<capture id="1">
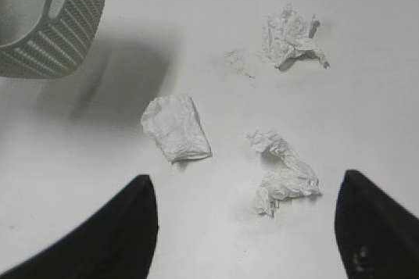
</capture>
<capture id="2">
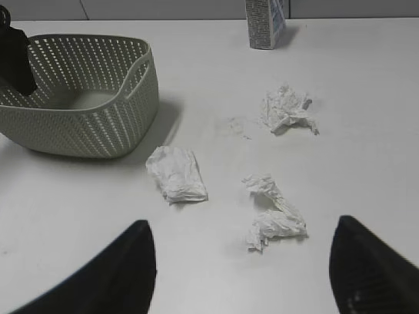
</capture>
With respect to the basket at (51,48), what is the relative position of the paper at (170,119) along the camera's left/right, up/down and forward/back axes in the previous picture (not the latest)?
7.2 centimeters right, 5.4 centimeters down, 9.4 centimeters forward
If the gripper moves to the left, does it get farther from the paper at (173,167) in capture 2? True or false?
false
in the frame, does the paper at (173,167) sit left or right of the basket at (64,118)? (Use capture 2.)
right
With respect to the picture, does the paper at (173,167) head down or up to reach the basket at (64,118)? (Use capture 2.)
up
